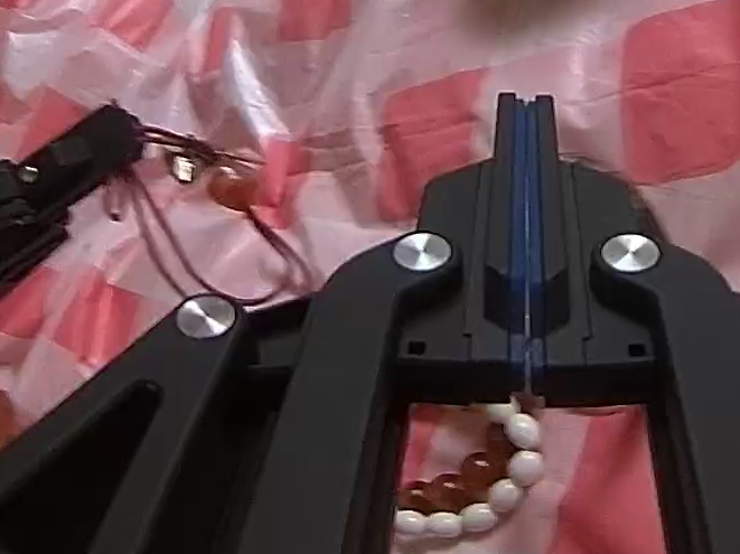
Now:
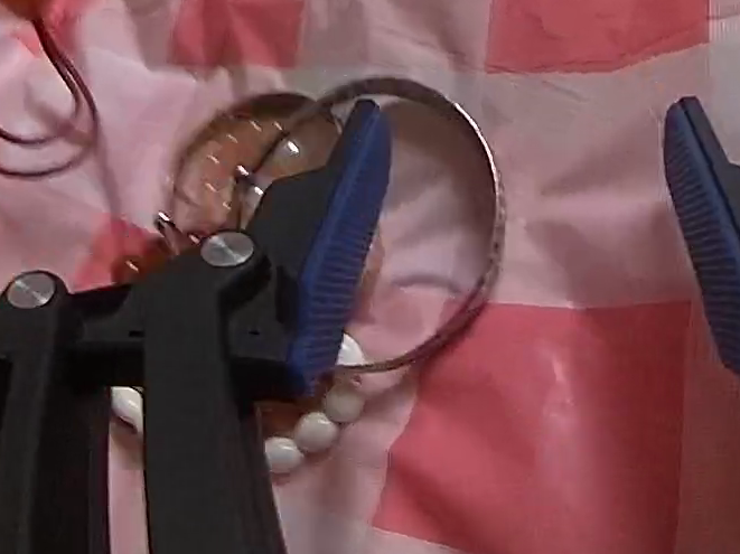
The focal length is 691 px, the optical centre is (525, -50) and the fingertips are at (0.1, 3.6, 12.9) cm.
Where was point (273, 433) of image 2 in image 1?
[473, 497]
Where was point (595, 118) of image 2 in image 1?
[713, 213]
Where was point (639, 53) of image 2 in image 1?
out of view
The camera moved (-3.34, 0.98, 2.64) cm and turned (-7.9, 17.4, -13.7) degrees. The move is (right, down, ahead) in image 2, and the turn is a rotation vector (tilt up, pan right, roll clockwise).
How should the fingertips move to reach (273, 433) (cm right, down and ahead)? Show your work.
In image 1: (473, 497)
Lens distortion: too large to triangulate
Depth by eye ≈ 11.2 cm
Right of the camera ≈ -5.3 cm
Down from the camera ≈ 10.2 cm
Offset = (right, down, depth) − fingertips = (-5.3, 10.2, 11.2) − (0.1, 3.6, 12.9) = (-5.4, 6.6, -1.7) cm
If I closed now, would that point be between the fingertips? no
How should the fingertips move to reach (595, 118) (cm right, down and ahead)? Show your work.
In image 1: (713, 213)
Lens distortion: large, but it has little effect on this depth
With the camera's turn undone = (713, 213) rotated by (7.9, -17.4, 13.7) degrees = (445, 115)
Parallax in x = 445 − 595 = -150 px
Pixels from centre = 445 − 525 = -80 px
Depth = (focal length × move right − pixels from centre × move ahead) ÷ parallax = (691 × (-3.34) − (-80) × 2.64) ÷ (-150) = (-2307.94 − (-211.2)) ÷ (-150) = -2096.74 ÷ (-150) = 14.0 cm
Right of the camera = (x − centre x) × depth ÷ focal length = (595 − 525) × 14.0 ÷ 691 = 1.4 cm
Down from the camera = (y − centre y) × depth ÷ focal length = (118 − (-50)) × 14.0 ÷ 691 = 3.4 cm
Offset = (right, down, depth) − fingertips = (1.4, 3.4, 14.0) − (0.1, 3.6, 12.9) = (1.3, -0.2, 1.1) cm
If I closed now, would that point be between the fingertips? maybe
